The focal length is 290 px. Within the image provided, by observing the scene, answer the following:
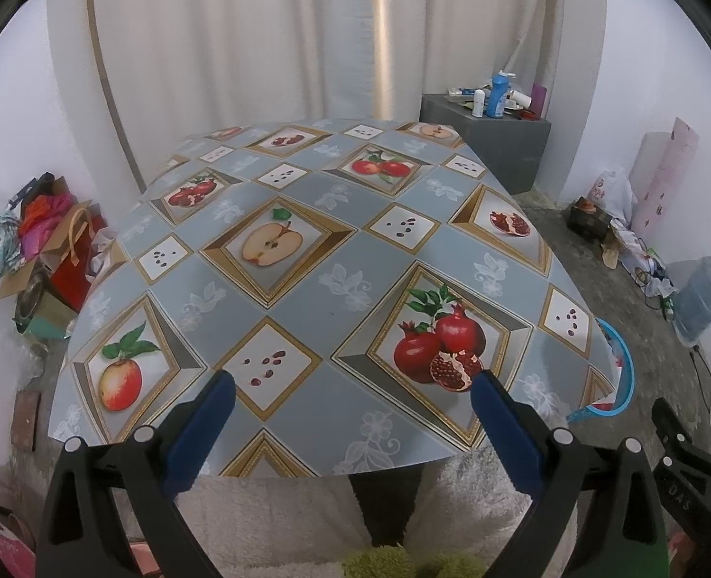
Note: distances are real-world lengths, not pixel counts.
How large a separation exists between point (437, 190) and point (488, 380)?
0.331 meters

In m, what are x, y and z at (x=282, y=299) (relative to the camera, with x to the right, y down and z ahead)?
(-0.067, 0.009, 0.264)

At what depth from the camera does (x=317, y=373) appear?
0.219 m

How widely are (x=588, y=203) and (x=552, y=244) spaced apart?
39.2 centimetres

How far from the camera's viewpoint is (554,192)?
1180 mm

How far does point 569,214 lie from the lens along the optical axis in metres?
1.148

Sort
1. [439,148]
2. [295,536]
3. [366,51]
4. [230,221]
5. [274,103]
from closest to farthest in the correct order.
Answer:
[295,536]
[230,221]
[439,148]
[366,51]
[274,103]

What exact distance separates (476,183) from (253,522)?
0.488 meters

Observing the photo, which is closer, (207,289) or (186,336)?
(186,336)

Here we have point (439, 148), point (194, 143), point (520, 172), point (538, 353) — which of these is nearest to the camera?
point (538, 353)

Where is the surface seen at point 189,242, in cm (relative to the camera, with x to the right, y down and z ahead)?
(-20.6, -5.9, 31.9)

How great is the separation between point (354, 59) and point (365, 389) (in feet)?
3.846

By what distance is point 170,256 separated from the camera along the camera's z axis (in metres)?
0.305

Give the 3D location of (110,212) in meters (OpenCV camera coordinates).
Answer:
(-1.035, -0.335, 0.887)

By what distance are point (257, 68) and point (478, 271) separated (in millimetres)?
1152

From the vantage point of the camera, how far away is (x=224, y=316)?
0.826ft

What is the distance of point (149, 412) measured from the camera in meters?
0.188

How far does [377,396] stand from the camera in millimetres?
207

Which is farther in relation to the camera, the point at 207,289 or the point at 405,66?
the point at 405,66

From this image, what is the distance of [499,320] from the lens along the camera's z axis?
247mm

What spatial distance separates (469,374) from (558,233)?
1.200 meters

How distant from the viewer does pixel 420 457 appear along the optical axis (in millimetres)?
177

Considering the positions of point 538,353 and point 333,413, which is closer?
point 333,413
